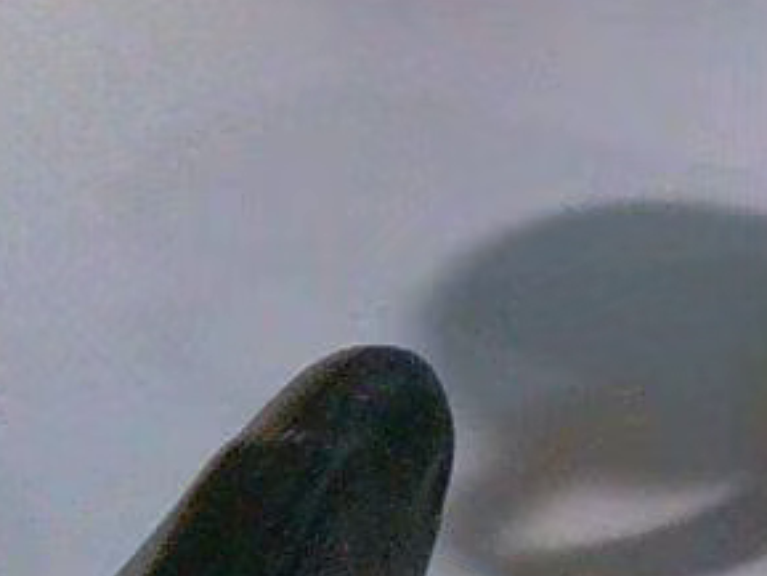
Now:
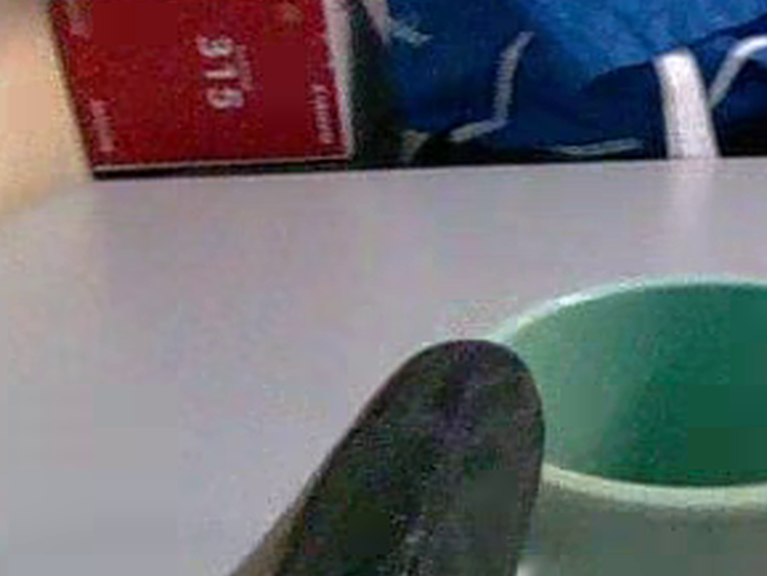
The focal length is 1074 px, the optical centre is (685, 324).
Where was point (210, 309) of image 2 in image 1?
out of view
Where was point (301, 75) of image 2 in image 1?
out of view
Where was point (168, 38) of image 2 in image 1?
out of view
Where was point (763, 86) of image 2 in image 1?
out of view
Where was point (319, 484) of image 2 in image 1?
on the gripper
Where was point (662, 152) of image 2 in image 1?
out of view
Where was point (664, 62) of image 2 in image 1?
out of view
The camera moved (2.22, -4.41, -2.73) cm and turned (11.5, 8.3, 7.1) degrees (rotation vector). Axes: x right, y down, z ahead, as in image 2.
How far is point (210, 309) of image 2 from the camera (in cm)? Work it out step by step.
In image 1: out of view, so can't triangulate
Depth ≈ 42.4 cm
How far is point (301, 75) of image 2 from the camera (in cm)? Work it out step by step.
In image 1: out of view, so can't triangulate
Depth ≈ 62.1 cm
